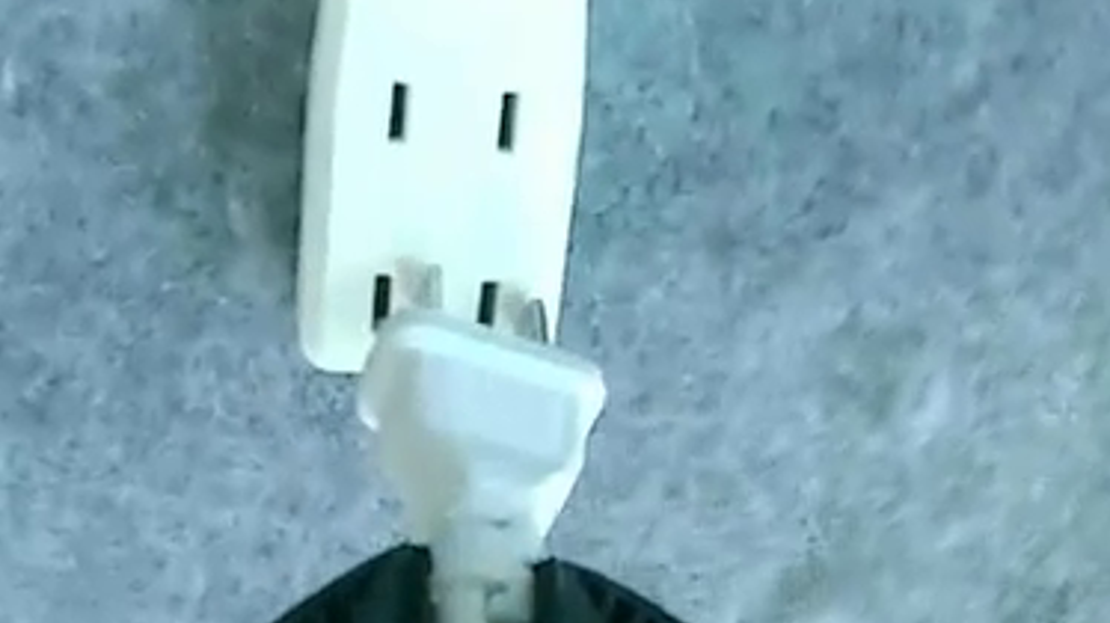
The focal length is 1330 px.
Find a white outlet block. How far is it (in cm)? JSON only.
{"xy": [443, 179], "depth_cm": 17.4}
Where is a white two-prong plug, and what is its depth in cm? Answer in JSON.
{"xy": [476, 434], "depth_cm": 12.8}
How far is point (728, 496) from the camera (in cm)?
21.3
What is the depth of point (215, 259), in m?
0.185
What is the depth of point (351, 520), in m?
0.201
